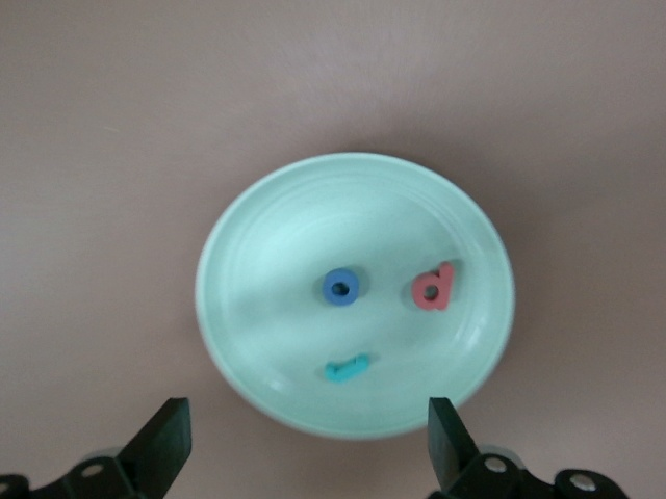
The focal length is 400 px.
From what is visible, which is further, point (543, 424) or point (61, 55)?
point (543, 424)

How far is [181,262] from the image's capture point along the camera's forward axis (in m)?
0.273

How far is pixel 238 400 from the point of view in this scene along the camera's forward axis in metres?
0.306

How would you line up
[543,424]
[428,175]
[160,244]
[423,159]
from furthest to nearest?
[543,424] → [160,244] → [423,159] → [428,175]

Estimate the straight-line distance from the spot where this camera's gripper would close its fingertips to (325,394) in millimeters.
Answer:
131

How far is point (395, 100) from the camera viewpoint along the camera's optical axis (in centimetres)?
23.4

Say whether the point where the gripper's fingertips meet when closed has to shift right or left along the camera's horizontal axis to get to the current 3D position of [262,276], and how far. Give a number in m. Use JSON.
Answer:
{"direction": "left", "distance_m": 0.038}

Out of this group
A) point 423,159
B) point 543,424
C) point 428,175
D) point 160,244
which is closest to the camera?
point 428,175

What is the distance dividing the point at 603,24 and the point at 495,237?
12.8 centimetres

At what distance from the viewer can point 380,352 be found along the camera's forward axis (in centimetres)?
28.2

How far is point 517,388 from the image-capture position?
292 mm

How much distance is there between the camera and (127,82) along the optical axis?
0.781ft

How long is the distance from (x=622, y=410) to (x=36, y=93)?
448 mm

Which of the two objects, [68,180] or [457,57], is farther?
[68,180]

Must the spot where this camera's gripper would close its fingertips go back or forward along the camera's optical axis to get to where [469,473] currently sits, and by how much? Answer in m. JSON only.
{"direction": "back", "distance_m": 0.062}

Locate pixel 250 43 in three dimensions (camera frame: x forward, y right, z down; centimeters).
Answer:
(22.8, -4.9, -12.0)

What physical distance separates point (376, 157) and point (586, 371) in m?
0.218

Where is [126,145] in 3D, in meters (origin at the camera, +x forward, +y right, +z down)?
(0.250, -0.131, -0.068)

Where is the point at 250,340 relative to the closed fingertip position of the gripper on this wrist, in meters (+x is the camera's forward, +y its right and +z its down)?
(0.111, -0.048, -0.003)

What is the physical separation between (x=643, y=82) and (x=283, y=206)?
0.218m

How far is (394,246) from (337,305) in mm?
53

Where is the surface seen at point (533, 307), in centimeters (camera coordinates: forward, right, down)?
(27.2, 13.3, 3.6)

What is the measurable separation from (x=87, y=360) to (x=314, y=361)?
0.173m

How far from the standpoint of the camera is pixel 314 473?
32.5 cm

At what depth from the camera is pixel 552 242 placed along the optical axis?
0.843ft

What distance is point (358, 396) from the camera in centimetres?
28.9

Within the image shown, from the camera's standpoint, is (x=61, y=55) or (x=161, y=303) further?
(x=161, y=303)
